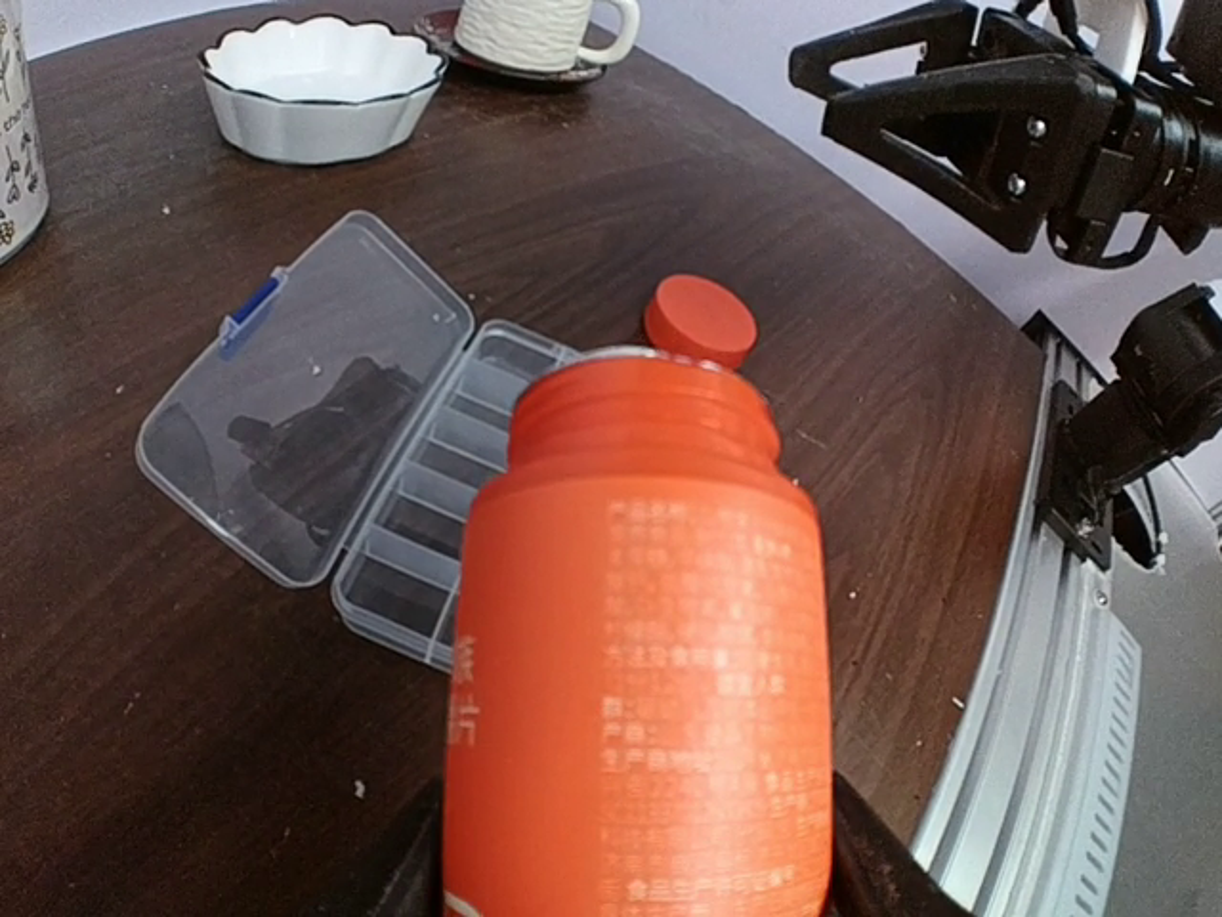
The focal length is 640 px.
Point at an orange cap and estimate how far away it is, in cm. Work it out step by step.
Location: (697, 319)
Endpoints: (649, 306), (757, 333)
Span in pixels = √((757 - 649)² + (333 - 306)²) = 111 px
Real span ≈ 5.2 cm
Depth = focal length · real span / span in pixels = 640 · 5.2 / 111 = 30.0 cm
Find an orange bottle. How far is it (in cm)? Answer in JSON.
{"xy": [638, 765], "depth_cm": 5.9}
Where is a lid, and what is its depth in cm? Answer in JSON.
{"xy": [277, 434], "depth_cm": 17.0}
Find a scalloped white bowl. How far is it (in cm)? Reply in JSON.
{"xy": [371, 85], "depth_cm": 33.1}
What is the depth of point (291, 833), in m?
0.134
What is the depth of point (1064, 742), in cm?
24.3
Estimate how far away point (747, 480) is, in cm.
7.5
